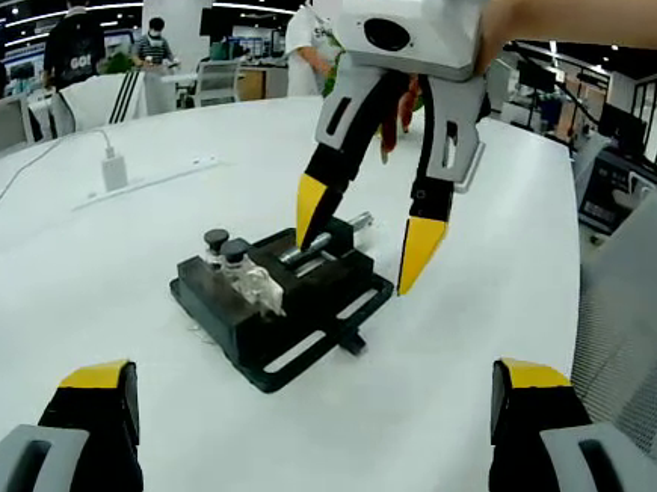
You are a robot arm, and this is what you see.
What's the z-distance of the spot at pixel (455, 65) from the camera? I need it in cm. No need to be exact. 13 cm
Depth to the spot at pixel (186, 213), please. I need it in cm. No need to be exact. 37 cm
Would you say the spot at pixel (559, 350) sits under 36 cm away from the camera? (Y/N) Y
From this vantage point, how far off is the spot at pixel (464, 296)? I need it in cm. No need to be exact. 28 cm
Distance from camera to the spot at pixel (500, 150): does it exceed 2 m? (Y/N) N
